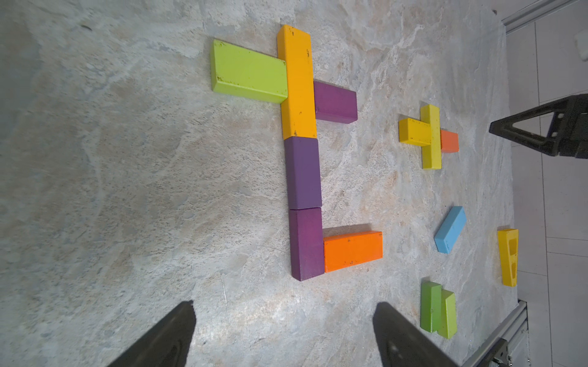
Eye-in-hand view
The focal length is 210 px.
Query: What planar nudge makes the fingers point straight at the purple crossbar block @ (x=303, y=170)? Tell me briefly.
Result: Just 15mm to the right and 23mm up.
Query: how far ahead along the gripper direction is the orange foot block @ (x=352, y=249)
Tell me briefly.
Result: 99mm from the fingertips.
Query: lateral offset of the orange foot block @ (x=352, y=249) from the gripper fingers? Tell me briefly.
Result: Just about 67mm to the right.
